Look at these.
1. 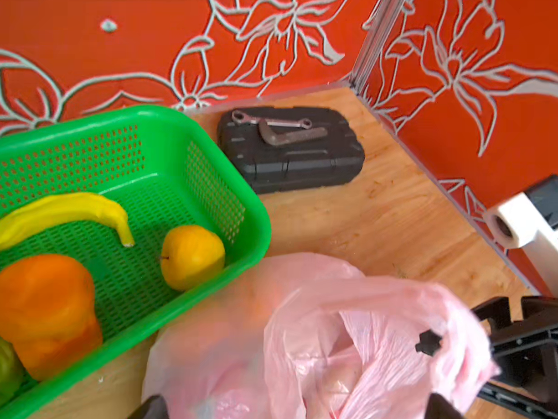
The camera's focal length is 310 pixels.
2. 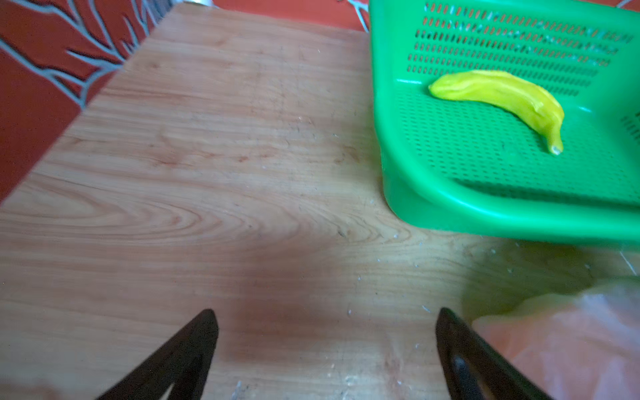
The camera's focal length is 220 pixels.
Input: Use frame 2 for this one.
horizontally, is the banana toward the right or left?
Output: Right
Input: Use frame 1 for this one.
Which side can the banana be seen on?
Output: Left
